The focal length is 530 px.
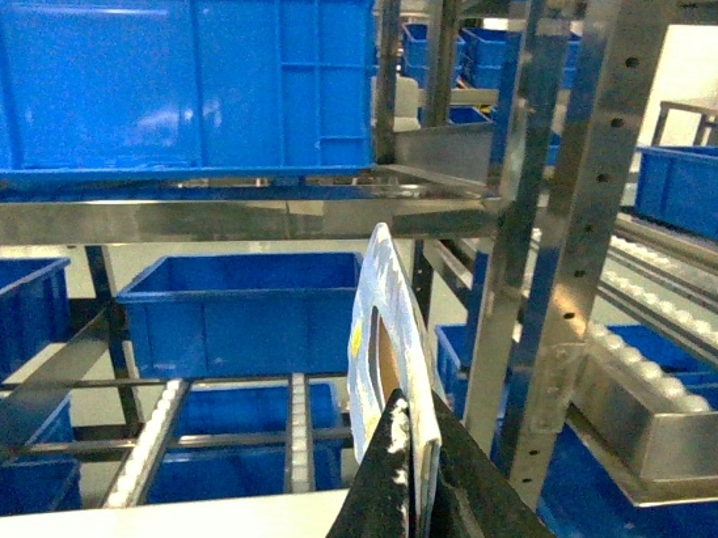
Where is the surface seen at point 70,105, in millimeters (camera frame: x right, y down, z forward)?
(-208, -118, 385)

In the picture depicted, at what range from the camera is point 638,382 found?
1.671ft

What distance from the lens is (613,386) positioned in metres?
0.515

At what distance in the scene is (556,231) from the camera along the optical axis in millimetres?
510

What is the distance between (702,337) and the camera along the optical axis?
2.197 feet

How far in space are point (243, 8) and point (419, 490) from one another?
0.386m

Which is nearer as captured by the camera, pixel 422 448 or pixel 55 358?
pixel 422 448

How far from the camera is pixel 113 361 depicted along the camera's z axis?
4.183ft

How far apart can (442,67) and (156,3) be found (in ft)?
2.377

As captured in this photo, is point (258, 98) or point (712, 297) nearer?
point (258, 98)

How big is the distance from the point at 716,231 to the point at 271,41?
99.6 cm

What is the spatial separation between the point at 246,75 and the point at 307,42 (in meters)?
0.050

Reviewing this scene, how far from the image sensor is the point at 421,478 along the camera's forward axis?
7.6 cm

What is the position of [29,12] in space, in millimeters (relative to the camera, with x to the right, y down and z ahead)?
(-224, -175, 366)

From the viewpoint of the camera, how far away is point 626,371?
0.529 meters

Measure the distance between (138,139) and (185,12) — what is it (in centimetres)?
9.6

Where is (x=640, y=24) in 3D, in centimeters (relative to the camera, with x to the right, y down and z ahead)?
(22.3, -19.5, 42.3)

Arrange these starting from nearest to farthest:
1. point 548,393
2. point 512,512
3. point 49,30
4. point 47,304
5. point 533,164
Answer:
point 512,512, point 49,30, point 533,164, point 548,393, point 47,304

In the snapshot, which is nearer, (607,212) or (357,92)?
(357,92)

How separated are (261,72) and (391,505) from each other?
0.380 meters

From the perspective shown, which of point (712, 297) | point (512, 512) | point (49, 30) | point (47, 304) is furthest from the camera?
point (47, 304)

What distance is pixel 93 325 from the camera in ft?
3.738

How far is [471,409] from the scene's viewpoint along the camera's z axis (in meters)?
0.546
